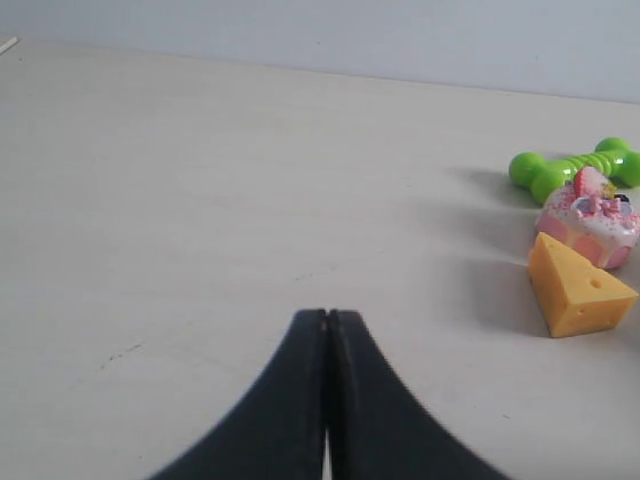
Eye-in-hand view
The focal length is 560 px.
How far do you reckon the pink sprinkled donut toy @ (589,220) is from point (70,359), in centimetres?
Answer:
Around 33.5 centimetres, point to point.
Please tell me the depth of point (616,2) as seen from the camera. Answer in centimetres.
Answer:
58.9 centimetres from the camera.
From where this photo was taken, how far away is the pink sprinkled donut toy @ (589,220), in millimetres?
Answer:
It's roughly 380 millimetres from the lens.
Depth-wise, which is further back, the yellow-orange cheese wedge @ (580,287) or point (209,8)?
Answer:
Point (209,8) is further.
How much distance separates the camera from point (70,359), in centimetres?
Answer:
About 32.3 centimetres.
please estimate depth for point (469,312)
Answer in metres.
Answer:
The depth is 0.366 metres.
